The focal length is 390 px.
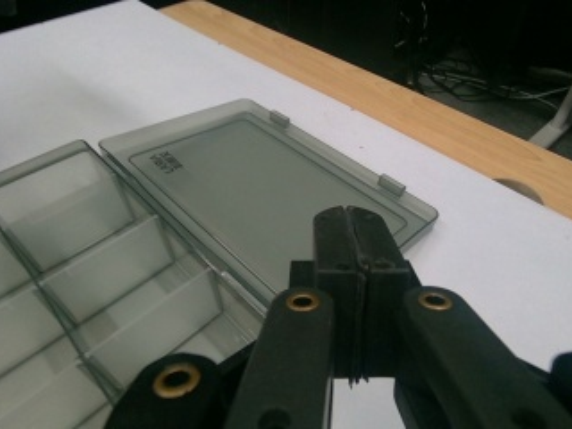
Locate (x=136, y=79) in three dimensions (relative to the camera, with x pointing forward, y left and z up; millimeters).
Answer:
(404, 151, 137)

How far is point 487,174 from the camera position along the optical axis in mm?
319

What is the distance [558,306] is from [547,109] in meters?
1.638

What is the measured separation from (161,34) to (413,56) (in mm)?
1446

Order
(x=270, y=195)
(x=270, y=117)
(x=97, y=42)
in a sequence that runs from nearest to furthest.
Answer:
(x=270, y=195) < (x=270, y=117) < (x=97, y=42)

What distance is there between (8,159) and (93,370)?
0.237 meters

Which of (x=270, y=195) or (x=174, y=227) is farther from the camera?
(x=270, y=195)

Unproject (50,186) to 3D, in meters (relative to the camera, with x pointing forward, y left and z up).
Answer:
(0.254, 0.148, 0.017)

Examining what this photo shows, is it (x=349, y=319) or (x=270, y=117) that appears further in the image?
(x=270, y=117)

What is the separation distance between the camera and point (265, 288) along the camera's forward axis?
0.227 meters

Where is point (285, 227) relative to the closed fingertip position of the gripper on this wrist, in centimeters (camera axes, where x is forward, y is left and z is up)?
(14.7, 1.6, -0.2)

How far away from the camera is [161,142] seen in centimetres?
32.7

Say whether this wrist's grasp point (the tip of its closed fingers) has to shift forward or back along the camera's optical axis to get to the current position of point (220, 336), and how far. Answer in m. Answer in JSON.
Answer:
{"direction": "forward", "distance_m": 0.098}

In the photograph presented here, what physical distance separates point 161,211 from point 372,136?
0.628ft

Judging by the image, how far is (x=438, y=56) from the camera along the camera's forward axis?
177.3cm

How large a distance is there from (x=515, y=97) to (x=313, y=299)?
183.4 cm

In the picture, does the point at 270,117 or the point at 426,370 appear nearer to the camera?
the point at 426,370

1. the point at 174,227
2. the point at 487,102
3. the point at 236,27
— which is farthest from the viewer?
the point at 487,102

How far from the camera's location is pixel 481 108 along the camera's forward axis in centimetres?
152.2

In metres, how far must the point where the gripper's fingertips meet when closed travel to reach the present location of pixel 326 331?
0.051

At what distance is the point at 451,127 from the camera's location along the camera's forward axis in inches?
14.41

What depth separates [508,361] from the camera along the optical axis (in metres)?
0.053

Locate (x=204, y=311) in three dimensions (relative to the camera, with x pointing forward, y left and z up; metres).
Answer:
(0.207, 0.042, -0.051)

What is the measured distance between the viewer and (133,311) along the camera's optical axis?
222mm

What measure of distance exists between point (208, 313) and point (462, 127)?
29.6 centimetres

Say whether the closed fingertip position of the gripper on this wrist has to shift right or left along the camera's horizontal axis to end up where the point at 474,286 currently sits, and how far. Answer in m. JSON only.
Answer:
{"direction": "right", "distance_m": 0.097}

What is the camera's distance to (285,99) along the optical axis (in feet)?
1.222
